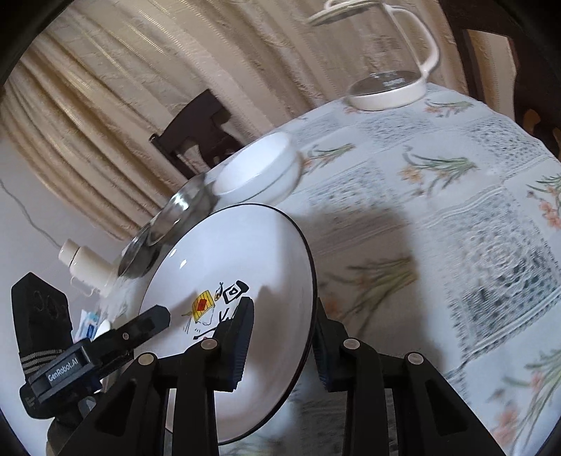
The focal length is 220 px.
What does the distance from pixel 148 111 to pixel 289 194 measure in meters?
0.770

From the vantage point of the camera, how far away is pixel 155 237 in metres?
0.355

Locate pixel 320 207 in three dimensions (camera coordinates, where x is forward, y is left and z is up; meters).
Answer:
(0.210, -0.038, 0.039)

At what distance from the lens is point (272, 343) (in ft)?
0.404

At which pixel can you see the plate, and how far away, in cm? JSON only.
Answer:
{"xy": [231, 260], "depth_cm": 17.8}

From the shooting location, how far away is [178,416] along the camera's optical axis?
40 millimetres

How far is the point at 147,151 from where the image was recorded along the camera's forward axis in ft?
2.312

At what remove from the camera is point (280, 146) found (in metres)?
0.256

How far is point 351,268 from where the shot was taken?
0.498 feet

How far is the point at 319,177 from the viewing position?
24.1 cm

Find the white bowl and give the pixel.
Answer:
[259, 172]

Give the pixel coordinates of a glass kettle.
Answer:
(389, 60)

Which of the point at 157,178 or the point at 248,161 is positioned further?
the point at 157,178

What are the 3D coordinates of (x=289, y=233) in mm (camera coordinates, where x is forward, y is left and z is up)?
(133, -5, 8)

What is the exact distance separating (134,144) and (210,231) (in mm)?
838

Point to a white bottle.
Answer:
(84, 263)

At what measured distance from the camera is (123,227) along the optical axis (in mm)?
975

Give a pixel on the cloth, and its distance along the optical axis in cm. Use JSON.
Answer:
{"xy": [456, 218], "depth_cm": 11.9}

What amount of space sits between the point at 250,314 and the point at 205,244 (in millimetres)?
106

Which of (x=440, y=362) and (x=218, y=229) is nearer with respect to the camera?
(x=440, y=362)

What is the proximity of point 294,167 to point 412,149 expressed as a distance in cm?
13.2

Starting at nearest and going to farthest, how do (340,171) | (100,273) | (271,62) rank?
1. (340,171)
2. (271,62)
3. (100,273)
